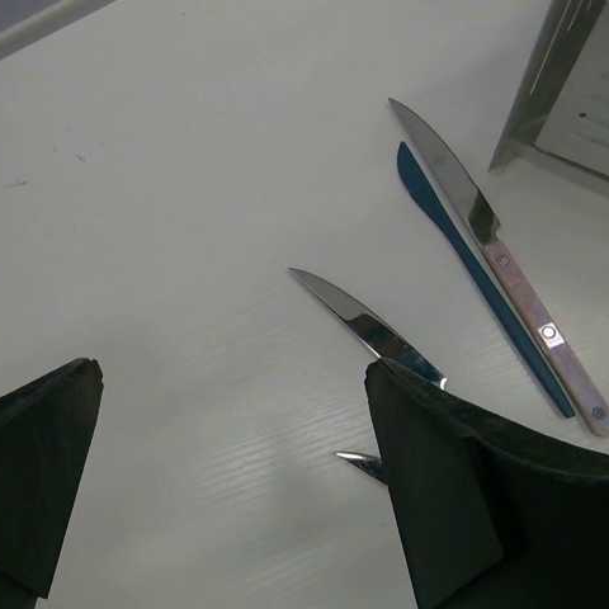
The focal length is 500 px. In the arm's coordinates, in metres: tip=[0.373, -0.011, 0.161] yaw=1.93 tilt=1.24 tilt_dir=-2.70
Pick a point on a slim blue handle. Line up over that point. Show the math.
Slim blue handle: at (411, 171)
Spot straight below the gripper: (303, 424)
Gap right in the image ≈ 0.077 m
Gap up in the image ≈ 0.152 m
Image right, in the arm's axes = (cos(yaw), sin(yaw)) = (cos(1.93), sin(1.93)) = (-0.352, 0.936)
Image up, in the arm's axes = (-sin(yaw), cos(yaw)) = (-0.936, -0.352)
Move = gap right * image right + gap up * image up = 0.077 * (-0.352, 0.936) + 0.152 * (-0.936, -0.352) = (-0.169, 0.019) m
Goal = tip + move = (0.373, -0.011) + (-0.169, 0.019) = (0.204, 0.008) m
Distance to move = sqrt((-0.169)^2 + 0.019^2) = 0.170 m
Lined up already (within 0.02 m)? 0.170 >= 0.02, so no
